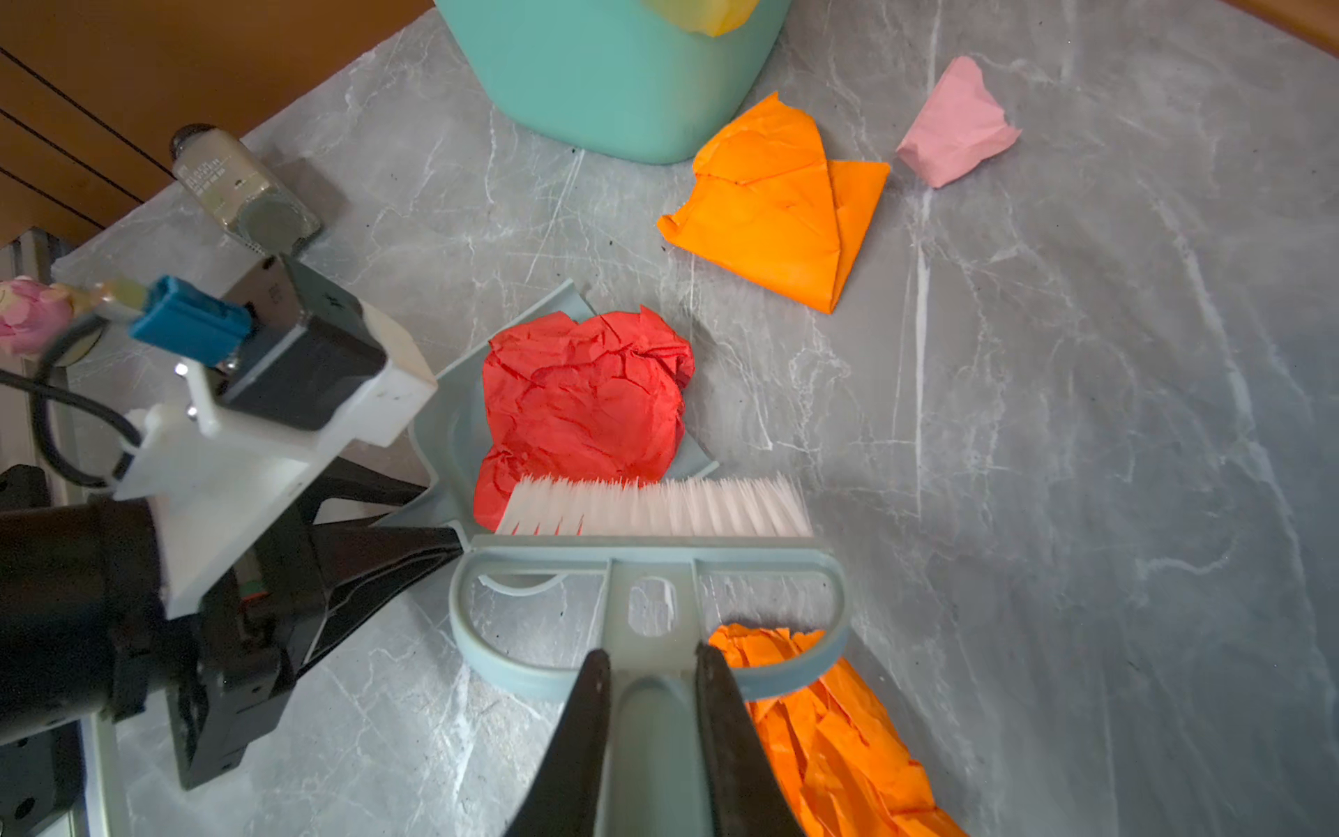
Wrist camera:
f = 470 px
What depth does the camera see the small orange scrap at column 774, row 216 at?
246 millimetres
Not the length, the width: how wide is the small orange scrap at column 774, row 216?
101 millimetres
